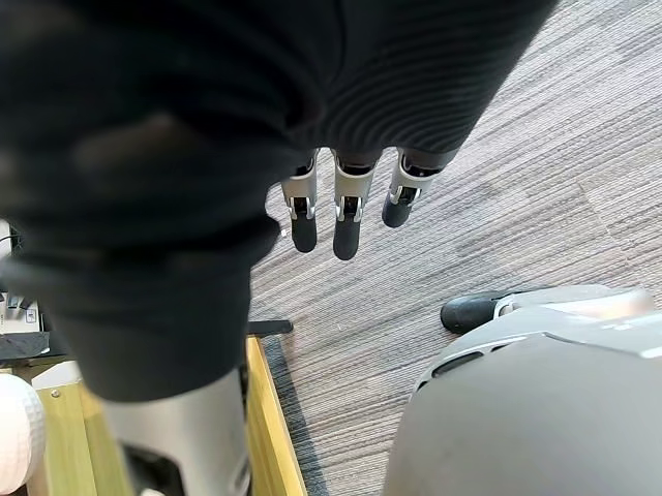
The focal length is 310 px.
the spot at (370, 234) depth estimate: 608 mm
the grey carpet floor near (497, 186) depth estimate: 527 mm
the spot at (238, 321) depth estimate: 61 mm
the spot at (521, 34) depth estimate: 55 mm
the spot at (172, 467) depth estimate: 58 mm
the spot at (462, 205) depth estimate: 546 mm
